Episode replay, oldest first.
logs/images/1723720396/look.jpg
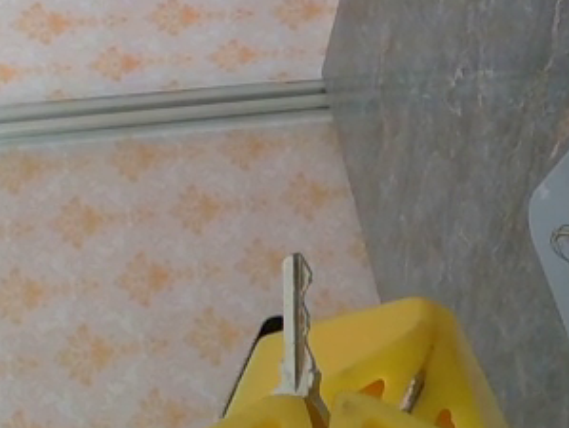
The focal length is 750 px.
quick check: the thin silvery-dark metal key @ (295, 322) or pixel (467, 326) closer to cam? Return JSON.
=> {"value": "thin silvery-dark metal key @ (295, 322)"}
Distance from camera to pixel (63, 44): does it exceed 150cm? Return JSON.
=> {"value": false}
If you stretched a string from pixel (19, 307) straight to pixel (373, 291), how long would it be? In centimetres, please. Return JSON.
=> {"value_cm": 35.9}
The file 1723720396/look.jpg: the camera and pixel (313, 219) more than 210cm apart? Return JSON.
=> {"value": false}
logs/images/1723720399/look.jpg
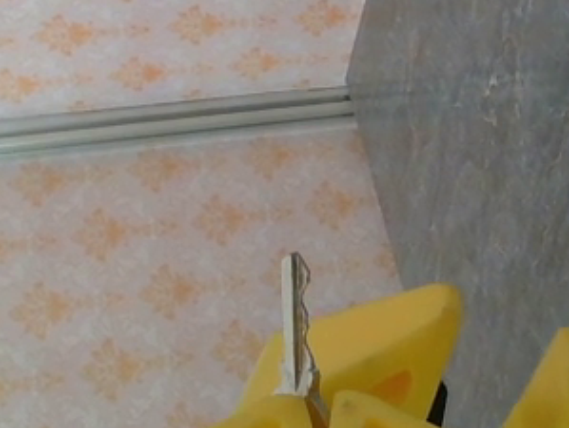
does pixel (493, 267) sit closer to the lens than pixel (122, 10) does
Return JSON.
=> {"value": true}
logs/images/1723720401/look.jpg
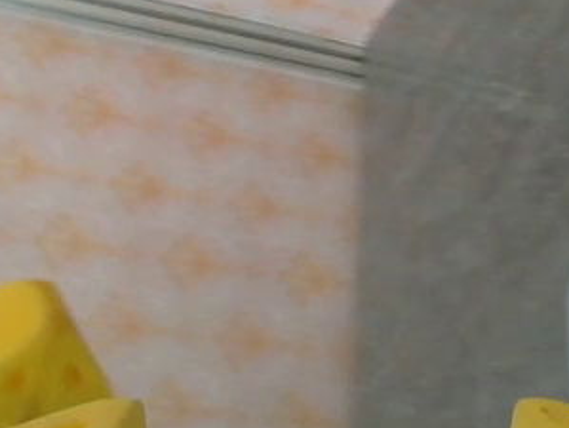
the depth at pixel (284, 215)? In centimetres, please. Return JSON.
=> {"value_cm": 81.1}
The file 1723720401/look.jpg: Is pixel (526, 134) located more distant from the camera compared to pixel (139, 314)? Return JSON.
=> {"value": false}
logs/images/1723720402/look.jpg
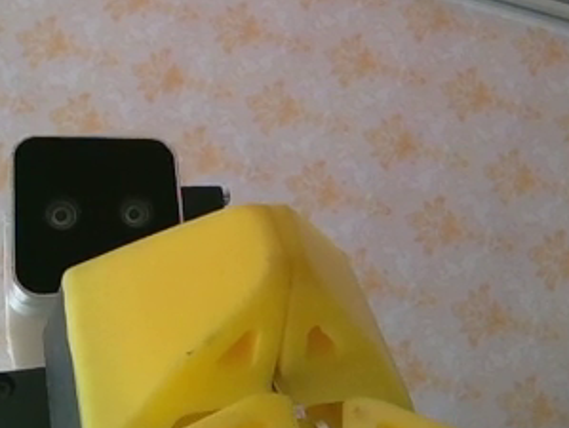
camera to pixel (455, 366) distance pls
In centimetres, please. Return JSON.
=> {"value_cm": 70.1}
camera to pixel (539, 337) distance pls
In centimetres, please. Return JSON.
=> {"value_cm": 70.4}
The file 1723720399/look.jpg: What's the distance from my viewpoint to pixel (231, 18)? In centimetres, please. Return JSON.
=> {"value_cm": 71.8}
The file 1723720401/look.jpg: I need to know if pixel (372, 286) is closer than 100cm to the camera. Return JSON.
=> {"value": true}
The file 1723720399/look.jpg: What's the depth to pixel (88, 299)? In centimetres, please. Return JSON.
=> {"value_cm": 76.4}
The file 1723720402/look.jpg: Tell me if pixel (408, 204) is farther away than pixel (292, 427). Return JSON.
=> {"value": true}
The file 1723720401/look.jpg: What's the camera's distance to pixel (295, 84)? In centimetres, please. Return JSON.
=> {"value_cm": 85.8}
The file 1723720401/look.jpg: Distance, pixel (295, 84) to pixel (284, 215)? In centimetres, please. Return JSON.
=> {"value_cm": 16.0}
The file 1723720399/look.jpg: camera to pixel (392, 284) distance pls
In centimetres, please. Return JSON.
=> {"value_cm": 79.5}
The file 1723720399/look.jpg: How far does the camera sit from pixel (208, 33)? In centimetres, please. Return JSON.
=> {"value_cm": 73.2}
